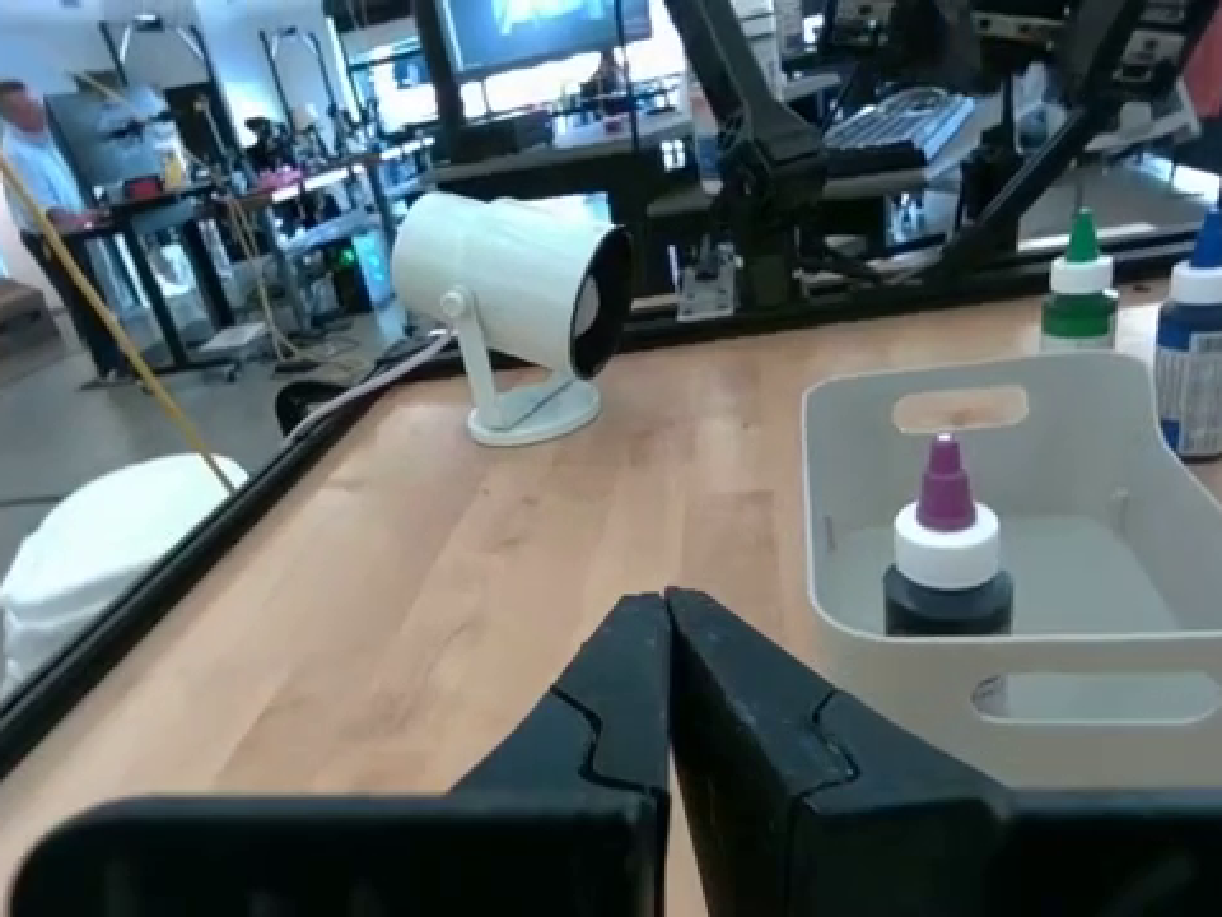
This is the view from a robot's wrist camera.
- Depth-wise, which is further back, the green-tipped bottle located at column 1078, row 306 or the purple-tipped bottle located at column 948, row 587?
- The green-tipped bottle, it's more distant.
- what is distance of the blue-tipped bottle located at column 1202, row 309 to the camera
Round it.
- Around 0.39 m.
